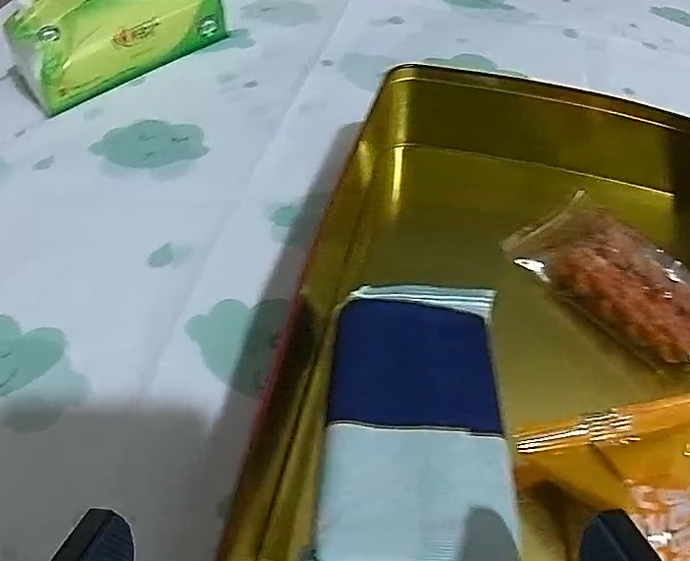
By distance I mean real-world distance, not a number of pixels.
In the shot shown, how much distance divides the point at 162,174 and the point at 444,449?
0.209 metres

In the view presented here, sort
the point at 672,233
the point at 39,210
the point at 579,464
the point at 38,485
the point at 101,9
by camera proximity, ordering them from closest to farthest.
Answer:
the point at 579,464, the point at 38,485, the point at 672,233, the point at 39,210, the point at 101,9

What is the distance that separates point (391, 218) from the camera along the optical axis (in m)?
0.267

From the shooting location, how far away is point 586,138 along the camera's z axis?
266mm

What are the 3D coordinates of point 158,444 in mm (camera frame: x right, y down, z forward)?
(-66, 57, 201)

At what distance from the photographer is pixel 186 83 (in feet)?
1.173

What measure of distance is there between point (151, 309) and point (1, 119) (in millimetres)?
227

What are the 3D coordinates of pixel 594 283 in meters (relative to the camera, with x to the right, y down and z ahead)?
(0.098, 0.000, 0.224)

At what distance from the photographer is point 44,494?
7.41 inches

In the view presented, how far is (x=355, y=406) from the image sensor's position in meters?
0.173

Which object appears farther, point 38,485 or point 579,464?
point 38,485

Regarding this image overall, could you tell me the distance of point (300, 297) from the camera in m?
0.179

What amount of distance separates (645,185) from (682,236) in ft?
0.107

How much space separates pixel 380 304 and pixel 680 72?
1.063ft

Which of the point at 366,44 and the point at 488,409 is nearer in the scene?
the point at 488,409

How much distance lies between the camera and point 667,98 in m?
0.346

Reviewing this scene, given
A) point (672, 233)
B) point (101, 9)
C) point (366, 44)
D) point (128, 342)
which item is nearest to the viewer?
point (128, 342)

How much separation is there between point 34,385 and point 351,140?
0.633 feet

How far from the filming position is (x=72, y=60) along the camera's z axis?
330 mm

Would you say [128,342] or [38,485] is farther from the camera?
[128,342]

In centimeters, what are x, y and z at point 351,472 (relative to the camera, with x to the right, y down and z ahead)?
(0.2, 5.0, 15.4)

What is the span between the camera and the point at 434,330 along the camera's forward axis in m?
0.203

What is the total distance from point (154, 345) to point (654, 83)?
1.149ft
